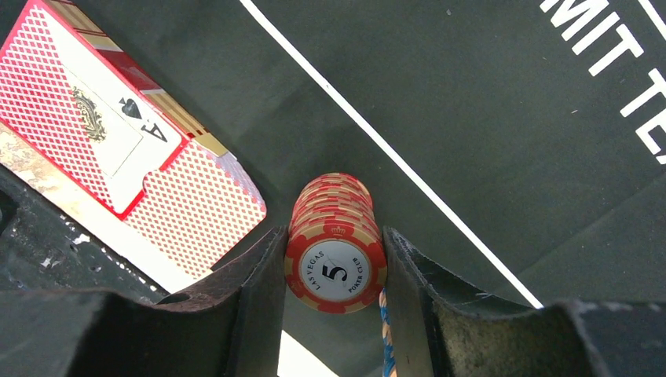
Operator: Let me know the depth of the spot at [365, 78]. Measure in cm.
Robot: 16.9 centimetres
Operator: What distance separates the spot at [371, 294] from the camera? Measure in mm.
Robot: 131 millimetres
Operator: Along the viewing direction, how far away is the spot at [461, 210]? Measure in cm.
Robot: 18.7 centimetres
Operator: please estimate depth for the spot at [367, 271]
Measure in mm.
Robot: 128 millimetres
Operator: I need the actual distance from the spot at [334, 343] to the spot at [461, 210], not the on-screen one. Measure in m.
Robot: 0.120 metres
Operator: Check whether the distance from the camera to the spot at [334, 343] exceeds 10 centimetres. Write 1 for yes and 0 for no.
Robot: 1
